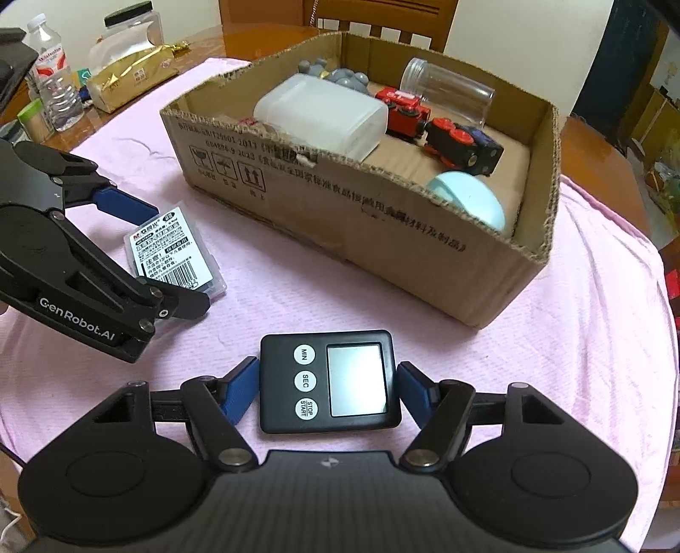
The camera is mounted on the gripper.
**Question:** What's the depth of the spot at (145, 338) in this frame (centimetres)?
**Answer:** Around 10.7 centimetres.

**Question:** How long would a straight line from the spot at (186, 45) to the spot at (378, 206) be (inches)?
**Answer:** Around 24.9 inches.

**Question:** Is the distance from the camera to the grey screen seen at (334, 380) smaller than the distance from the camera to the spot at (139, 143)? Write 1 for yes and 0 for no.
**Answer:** 1

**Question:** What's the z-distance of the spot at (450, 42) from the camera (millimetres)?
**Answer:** Around 1362 millimetres.

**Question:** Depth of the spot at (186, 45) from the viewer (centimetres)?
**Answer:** Around 44.5 centimetres.

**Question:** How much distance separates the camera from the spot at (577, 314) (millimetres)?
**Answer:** Around 182 millimetres.

